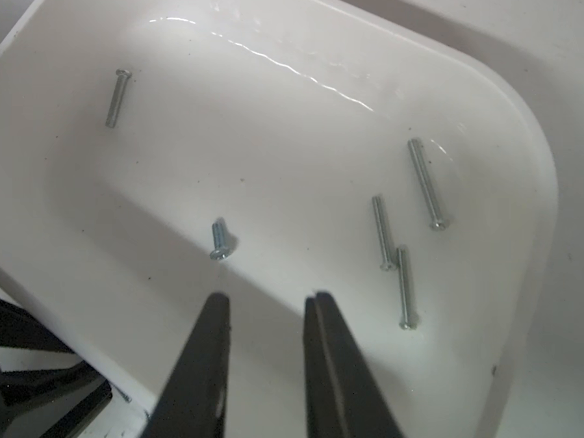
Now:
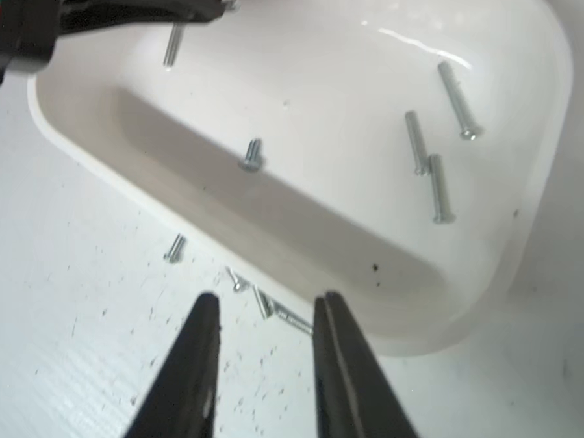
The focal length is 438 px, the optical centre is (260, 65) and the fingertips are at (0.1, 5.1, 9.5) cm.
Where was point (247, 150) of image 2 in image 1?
[208, 234]
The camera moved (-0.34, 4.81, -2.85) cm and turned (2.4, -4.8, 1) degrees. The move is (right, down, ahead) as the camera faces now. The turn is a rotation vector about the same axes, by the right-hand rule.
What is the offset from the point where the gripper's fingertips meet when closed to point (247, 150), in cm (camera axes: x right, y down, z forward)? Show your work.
Match in image 1: (208, 234)
Lens distortion: small
Corrected for the turn = (208, 234) rotated by (-2.4, 4.8, -1) degrees = (248, 255)
Disparity in y = 255 - 150 = 105 px
Pixels from centre = 255 - 65 = 190 px
Depth = (focal length * move down - pixels from centre * move ahead) / disparity = (438 * 4.81 - 190 * (-2.85)) / 105 = (2106.78 - (-541.5)) / 105 = 2648.28 / 105 = 25.2 cm
Right of the camera ~ -0.8 cm
Down from the camera ~ 4.6 cm
From the fingertips = (right, down, depth) - fingertips = (-0.8, 4.6, 25.2) - (0.1, 5.1, 9.5) = (-0.9, -0.5, 15.7) cm
Between the fingers? no
